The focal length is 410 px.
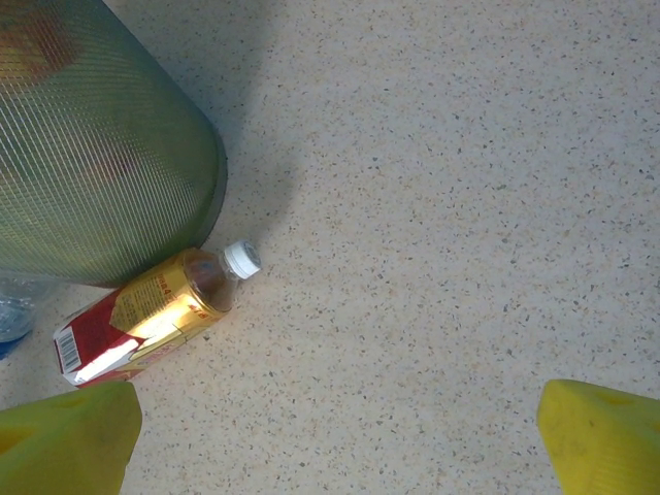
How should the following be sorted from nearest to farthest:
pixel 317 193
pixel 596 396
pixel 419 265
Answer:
pixel 596 396
pixel 419 265
pixel 317 193

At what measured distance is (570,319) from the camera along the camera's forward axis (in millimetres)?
286

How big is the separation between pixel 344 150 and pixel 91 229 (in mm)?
215

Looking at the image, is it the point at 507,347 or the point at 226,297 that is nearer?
the point at 507,347

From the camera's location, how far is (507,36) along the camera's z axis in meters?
0.349

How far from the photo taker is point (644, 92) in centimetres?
30.7

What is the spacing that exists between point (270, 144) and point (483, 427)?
0.304m

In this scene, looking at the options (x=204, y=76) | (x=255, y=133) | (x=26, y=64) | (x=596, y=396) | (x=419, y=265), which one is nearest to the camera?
(x=596, y=396)

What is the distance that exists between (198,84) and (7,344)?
332 mm

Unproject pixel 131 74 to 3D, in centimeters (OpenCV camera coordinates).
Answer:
(-13.6, -12.0, 27.2)

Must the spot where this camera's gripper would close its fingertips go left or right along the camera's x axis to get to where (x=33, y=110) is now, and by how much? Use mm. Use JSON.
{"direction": "left", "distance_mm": 157}

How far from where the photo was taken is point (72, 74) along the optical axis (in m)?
0.227

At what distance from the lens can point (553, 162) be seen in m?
0.315

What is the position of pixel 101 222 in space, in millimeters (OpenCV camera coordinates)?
(-156, -20, 272)

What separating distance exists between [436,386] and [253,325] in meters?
0.161

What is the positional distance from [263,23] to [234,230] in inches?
9.19

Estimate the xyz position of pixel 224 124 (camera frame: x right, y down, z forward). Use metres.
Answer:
(-0.111, -0.132, 0.416)

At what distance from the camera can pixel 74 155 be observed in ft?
0.766

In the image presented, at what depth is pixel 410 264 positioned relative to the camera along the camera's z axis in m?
0.328

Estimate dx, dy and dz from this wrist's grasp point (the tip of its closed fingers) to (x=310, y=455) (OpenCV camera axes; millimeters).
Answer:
(-18, 126, 223)

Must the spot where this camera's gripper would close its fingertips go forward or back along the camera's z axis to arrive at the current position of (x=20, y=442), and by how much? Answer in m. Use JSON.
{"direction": "back", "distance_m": 0.027}

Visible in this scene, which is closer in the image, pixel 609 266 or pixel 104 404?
pixel 104 404

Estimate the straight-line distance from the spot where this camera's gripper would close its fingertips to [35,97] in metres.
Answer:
0.226

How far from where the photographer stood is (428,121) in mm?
353

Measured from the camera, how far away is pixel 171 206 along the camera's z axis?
0.322 meters

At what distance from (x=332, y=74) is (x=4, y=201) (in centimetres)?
29.1
